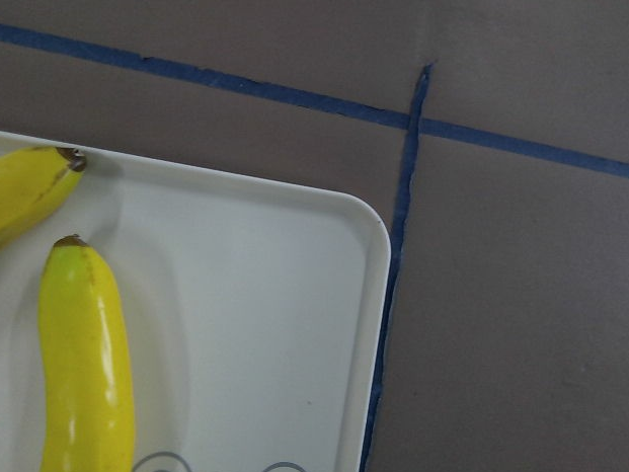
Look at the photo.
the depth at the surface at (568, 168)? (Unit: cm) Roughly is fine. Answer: About 33 centimetres.
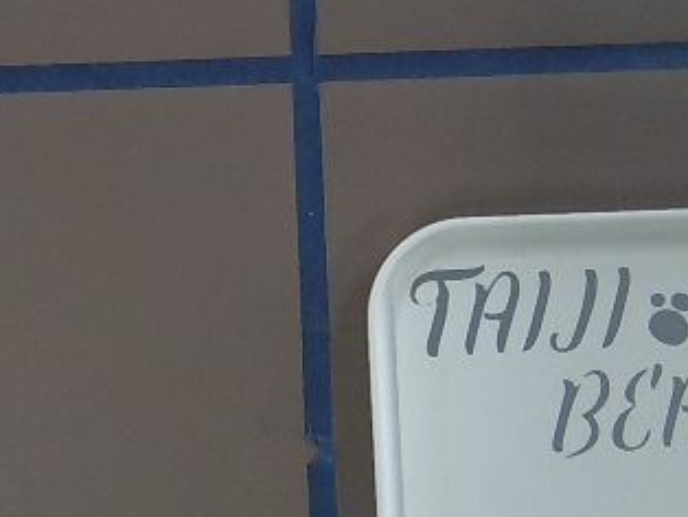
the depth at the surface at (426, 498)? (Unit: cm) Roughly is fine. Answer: About 37 centimetres.
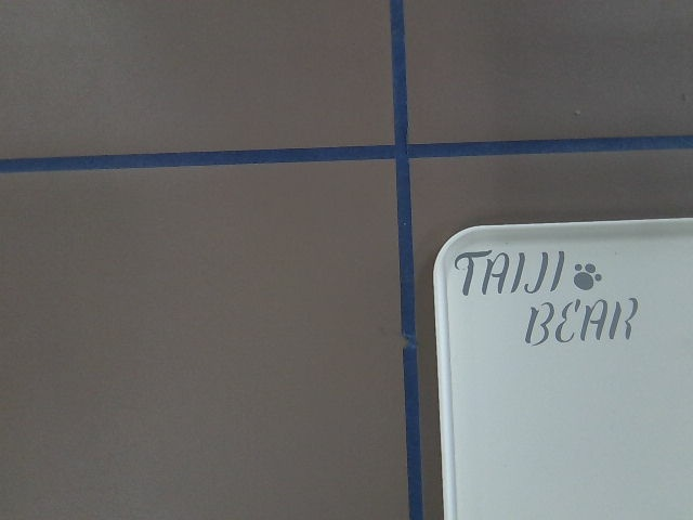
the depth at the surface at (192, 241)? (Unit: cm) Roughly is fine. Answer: About 36 centimetres.
